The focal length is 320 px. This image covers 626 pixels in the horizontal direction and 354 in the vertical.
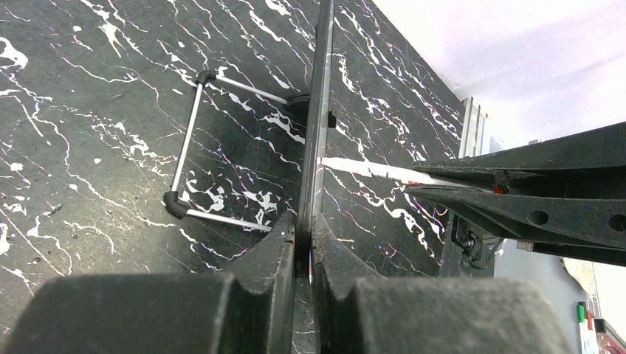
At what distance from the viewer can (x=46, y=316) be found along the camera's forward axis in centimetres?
3.1

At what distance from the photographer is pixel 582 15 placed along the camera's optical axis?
0.534m

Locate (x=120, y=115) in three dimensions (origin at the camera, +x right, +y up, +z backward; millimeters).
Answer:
(-162, 56, -275)

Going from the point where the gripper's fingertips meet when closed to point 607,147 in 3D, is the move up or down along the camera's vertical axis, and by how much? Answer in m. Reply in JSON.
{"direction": "up", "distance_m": 0.034}

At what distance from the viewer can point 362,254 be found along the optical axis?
1.255ft

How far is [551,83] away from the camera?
0.630 m

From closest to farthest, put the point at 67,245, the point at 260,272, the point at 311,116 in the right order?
the point at 260,272
the point at 311,116
the point at 67,245

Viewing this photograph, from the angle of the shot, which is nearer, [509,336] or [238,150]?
[509,336]

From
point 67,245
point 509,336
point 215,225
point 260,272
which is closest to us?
point 509,336

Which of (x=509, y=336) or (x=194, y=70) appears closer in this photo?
(x=509, y=336)

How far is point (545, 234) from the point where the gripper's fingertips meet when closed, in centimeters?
15.1

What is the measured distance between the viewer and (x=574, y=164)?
0.537 feet

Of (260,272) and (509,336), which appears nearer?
(509,336)

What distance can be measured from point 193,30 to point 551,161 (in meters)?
0.349

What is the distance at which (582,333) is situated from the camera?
666 mm

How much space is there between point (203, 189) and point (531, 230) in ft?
0.847

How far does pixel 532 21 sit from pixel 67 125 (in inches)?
28.07

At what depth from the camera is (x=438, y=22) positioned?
620 mm

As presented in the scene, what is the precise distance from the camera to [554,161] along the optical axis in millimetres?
172

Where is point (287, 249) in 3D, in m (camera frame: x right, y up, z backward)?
(-0.006, -0.021, -0.096)

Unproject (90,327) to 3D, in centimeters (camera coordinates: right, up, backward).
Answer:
(-2.1, -1.4, -3.0)

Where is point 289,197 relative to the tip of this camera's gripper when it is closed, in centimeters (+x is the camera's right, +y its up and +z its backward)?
(-1.7, -0.1, -20.0)

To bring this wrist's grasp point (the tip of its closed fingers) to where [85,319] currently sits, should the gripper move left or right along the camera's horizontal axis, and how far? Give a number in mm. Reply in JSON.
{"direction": "left", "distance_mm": 19}

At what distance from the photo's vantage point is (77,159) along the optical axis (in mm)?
245

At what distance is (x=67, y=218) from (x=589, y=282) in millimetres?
1046

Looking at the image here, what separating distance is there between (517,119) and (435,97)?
0.787 feet

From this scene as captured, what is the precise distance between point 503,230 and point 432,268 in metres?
0.250
